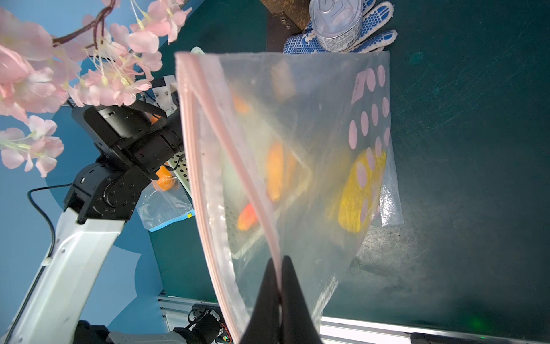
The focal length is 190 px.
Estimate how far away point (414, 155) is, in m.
0.303
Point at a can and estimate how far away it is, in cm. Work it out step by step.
Location: (337, 16)
Edge pixels: (312, 26), (361, 26)
Size in the image = 361 − 312 = 49 px
True size ≈ 7.1 cm
Depth = focal length × true size / size in the image = 190 × 7.1 / 49 = 27.5 cm
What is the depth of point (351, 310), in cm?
38.5
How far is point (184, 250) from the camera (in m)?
0.624
